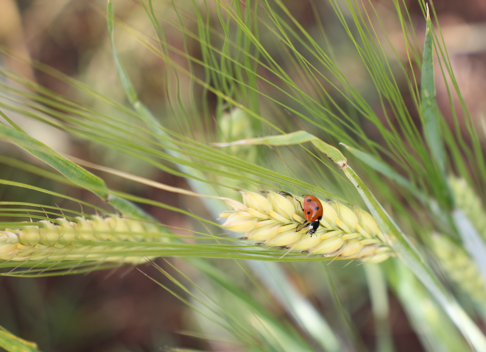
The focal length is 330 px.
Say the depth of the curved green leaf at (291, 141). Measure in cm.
About 5.5 cm.

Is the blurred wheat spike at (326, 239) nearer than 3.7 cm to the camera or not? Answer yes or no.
No.

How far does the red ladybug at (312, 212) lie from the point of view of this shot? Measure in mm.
About 63 mm.

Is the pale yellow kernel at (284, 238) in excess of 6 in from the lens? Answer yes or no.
No.

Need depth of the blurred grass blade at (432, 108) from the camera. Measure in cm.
About 7.0 cm.

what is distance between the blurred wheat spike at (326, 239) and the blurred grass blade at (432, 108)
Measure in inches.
About 1.4 in.

